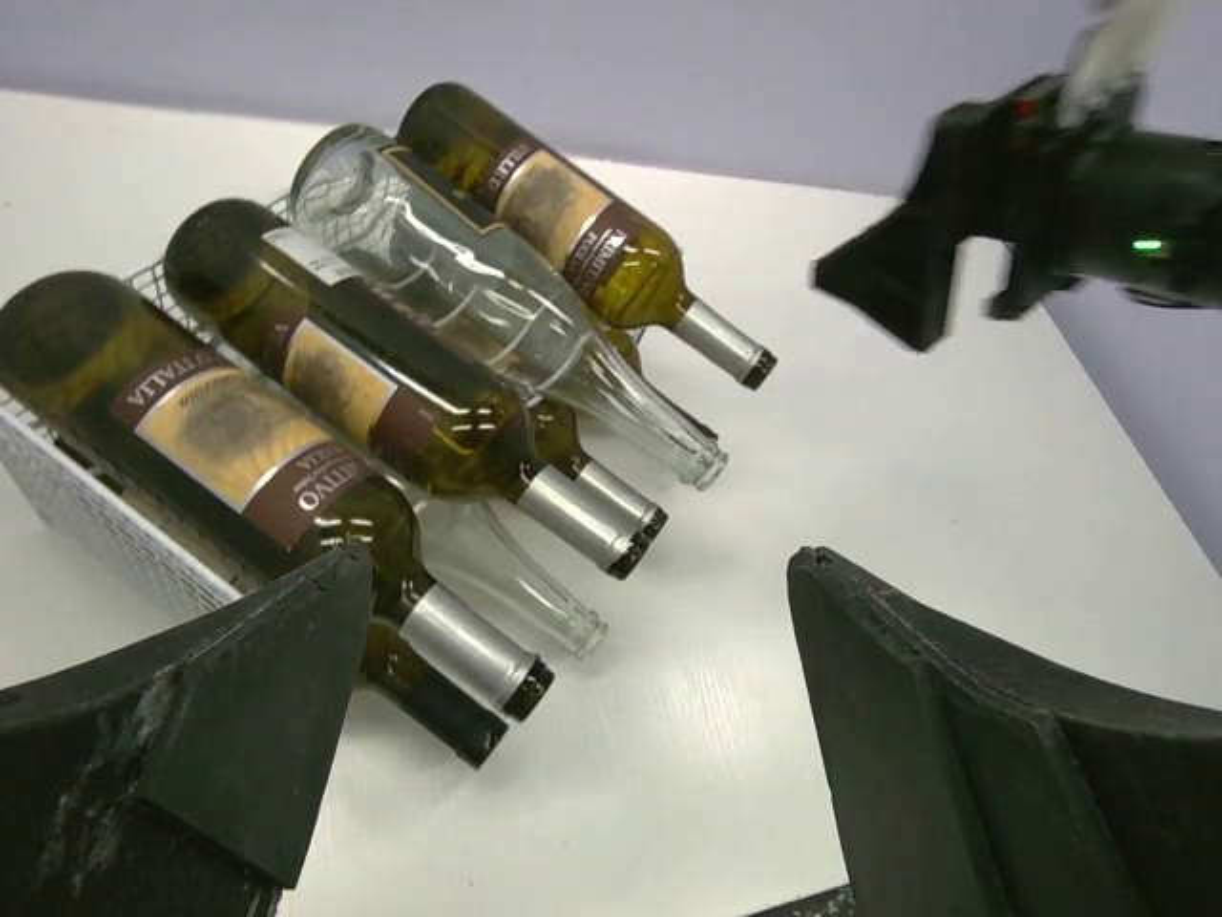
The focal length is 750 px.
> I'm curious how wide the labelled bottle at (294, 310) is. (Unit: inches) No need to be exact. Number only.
3
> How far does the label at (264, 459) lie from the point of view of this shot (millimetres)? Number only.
316
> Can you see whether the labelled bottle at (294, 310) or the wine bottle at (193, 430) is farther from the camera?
labelled bottle
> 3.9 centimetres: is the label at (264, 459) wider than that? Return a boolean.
true
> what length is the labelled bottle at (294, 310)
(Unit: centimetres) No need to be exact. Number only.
29
